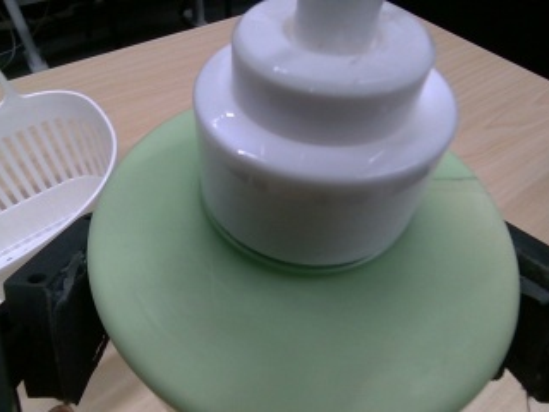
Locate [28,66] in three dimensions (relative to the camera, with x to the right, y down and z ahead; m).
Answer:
(-1.027, -0.584, 1.477)

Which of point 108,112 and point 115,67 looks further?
point 115,67

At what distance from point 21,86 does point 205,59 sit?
0.207 meters

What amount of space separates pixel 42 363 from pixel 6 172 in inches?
8.46

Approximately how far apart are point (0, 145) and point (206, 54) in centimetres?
29.1

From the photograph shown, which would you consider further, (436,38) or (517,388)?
(436,38)

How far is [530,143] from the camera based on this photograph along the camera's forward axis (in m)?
0.380

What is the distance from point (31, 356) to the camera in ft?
0.206

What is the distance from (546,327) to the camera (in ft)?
0.221

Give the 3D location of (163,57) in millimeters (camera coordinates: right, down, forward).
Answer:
(-134, -180, 441)

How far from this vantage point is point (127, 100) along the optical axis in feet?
1.257

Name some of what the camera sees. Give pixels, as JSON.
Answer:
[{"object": "pump bottle", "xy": [316, 258]}]

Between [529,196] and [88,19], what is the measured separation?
1877mm

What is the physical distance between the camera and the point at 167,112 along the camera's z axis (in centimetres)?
37.4

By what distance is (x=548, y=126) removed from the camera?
0.402 metres

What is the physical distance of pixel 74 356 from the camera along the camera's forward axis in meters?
0.066

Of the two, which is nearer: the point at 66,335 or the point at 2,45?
the point at 66,335

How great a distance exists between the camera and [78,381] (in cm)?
6.8
